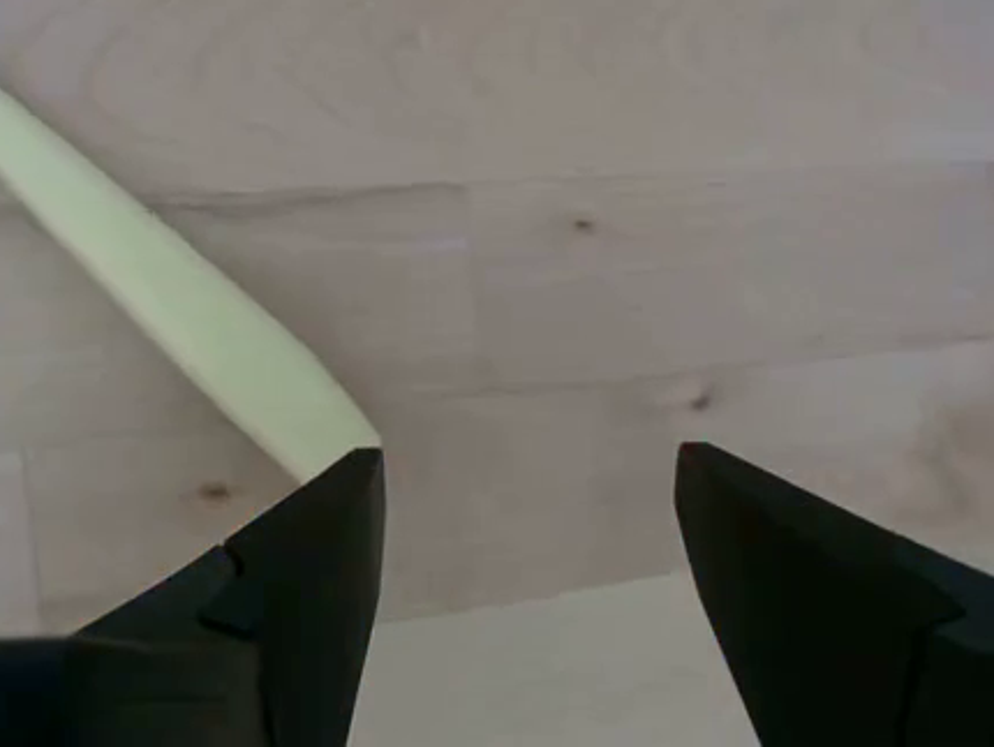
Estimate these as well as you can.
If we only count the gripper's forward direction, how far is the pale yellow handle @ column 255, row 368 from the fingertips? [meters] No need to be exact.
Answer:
Still 0.03 m.
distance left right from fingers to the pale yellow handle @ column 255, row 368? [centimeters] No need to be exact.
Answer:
From here, 5 cm to the left.
